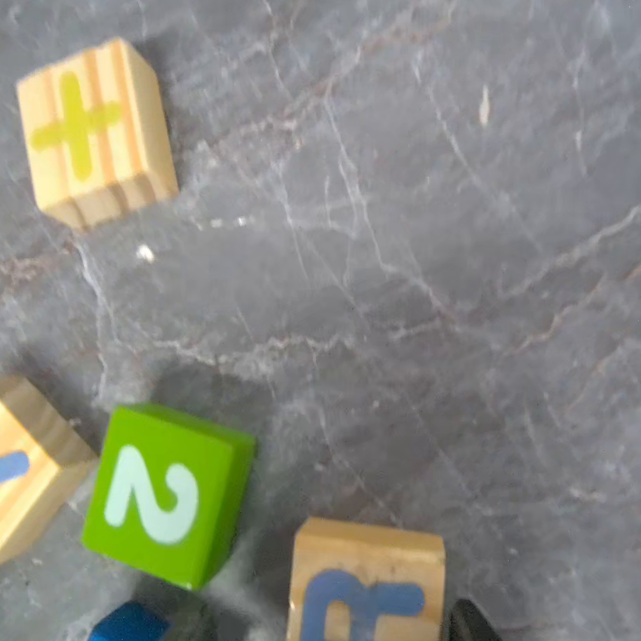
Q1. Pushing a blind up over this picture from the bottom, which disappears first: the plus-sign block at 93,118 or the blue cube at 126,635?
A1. The blue cube.

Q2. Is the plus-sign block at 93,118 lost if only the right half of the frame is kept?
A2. Yes.

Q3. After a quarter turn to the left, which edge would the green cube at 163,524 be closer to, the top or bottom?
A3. Bottom.

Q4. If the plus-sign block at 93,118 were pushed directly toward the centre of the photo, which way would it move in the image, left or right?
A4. Right.

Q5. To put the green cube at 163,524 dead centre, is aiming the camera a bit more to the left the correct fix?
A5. Yes.

